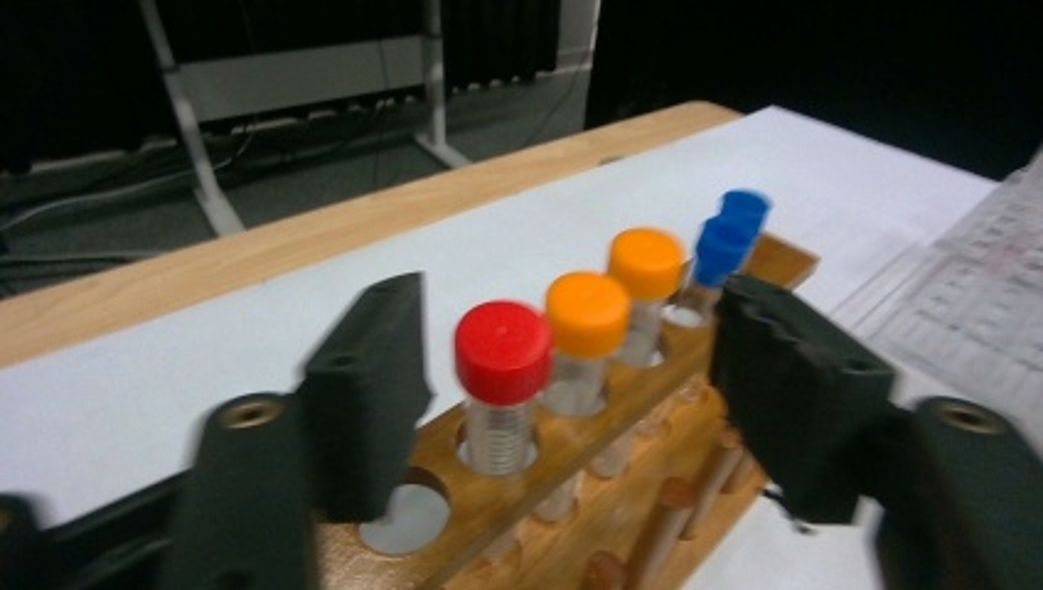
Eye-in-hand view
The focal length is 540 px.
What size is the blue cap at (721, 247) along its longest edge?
2.2 centimeters
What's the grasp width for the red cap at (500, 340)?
1.9 centimeters
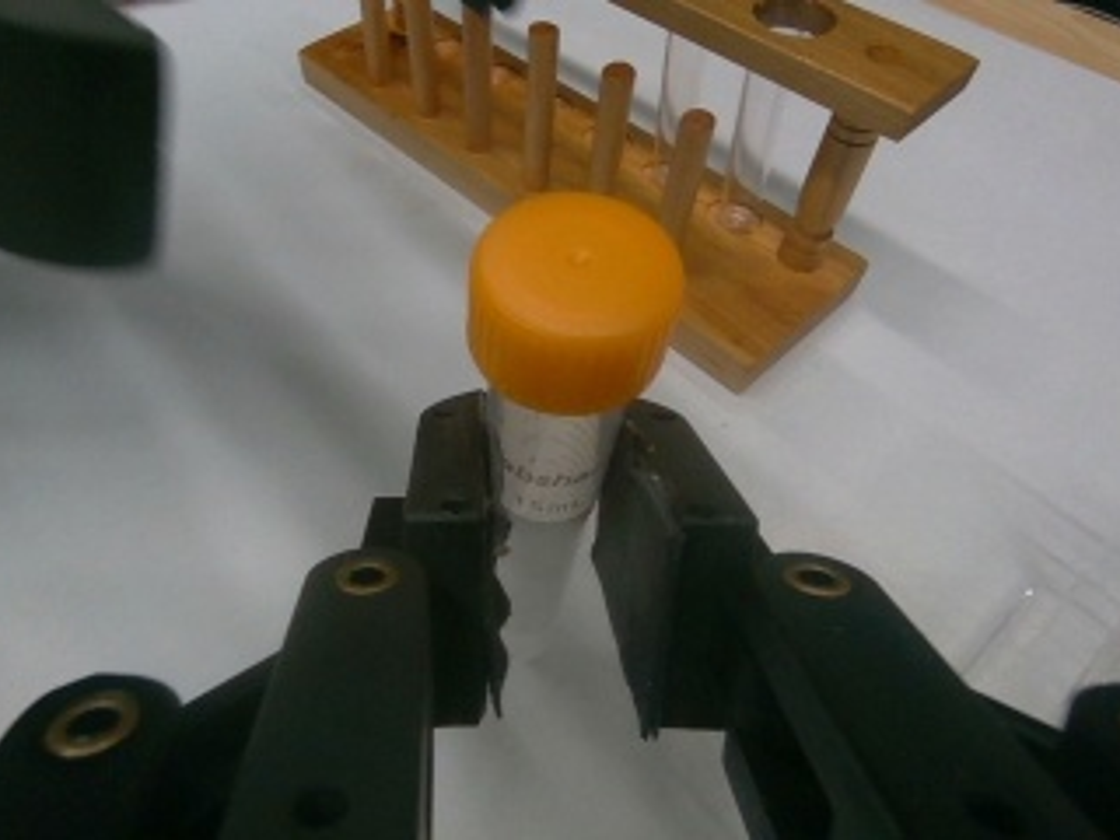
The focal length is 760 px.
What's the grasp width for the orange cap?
1.6 centimeters
